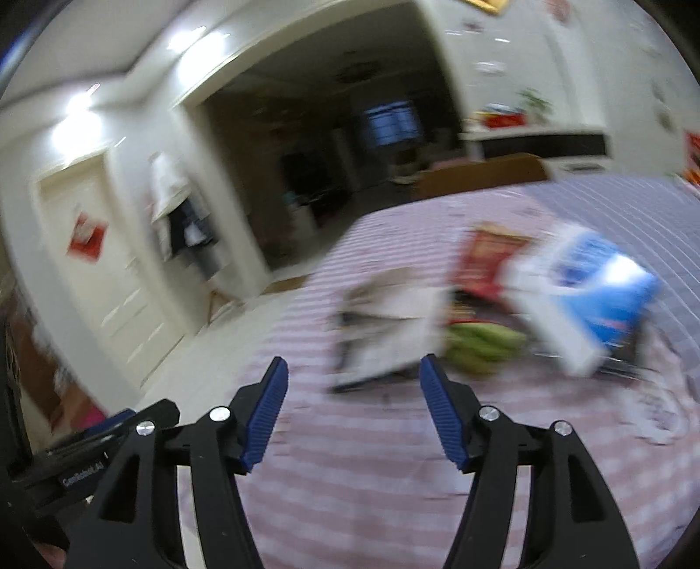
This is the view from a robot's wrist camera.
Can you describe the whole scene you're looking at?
I'm looking across a table covered with a patterned cloth, with several blurry packages and other items in a group on it, and my gripper's fingers are in the foreground. Behind it is a bright room with white walls, a pale door with a red decoration, and some clothing hanging on the wall. A wide archway leads into a darker room with a window.

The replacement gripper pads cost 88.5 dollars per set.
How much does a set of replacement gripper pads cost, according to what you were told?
A set of replacement gripper pads costs 88.5 dollars.

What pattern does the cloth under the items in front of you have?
It has a striped or checked pattern in pale pinkish-purple and white.

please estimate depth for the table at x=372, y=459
The scene depth at the table at x=372, y=459 is 17 cm.

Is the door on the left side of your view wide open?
No, it's closed.

